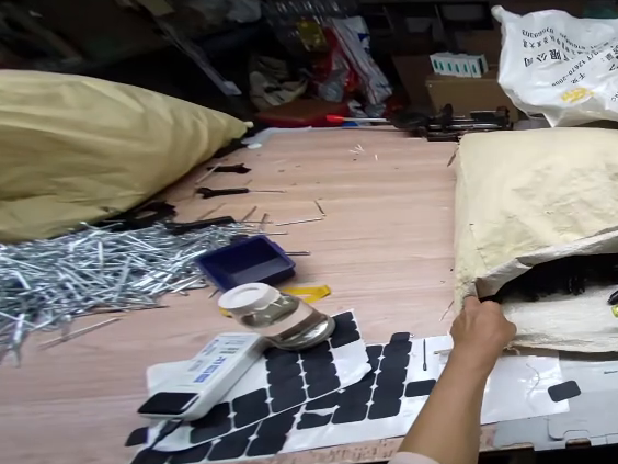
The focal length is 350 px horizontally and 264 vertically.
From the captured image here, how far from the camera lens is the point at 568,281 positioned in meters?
0.459

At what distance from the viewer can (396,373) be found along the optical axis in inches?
19.75

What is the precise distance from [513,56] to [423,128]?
0.350 metres

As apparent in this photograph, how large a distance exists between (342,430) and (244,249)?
478 mm

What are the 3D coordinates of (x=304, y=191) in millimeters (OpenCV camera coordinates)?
(-13, -126, 1065)

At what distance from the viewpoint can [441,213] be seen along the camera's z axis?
79.4 centimetres

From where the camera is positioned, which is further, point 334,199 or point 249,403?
point 334,199

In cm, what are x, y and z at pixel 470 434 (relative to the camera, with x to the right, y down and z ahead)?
(10.7, 24.7, 29.7)

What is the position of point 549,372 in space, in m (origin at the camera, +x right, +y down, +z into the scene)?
(0.240, 0.230, 0.368)

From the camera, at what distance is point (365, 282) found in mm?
695

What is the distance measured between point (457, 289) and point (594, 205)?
282 millimetres

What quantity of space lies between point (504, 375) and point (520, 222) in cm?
30.6

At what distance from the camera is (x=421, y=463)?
0.273 meters

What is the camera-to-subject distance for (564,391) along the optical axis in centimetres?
33.8

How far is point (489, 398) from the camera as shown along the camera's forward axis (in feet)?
1.298

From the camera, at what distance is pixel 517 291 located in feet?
1.627

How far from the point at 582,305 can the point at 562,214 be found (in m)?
0.206

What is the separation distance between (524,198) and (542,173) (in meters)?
0.068

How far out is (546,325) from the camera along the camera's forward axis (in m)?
0.433
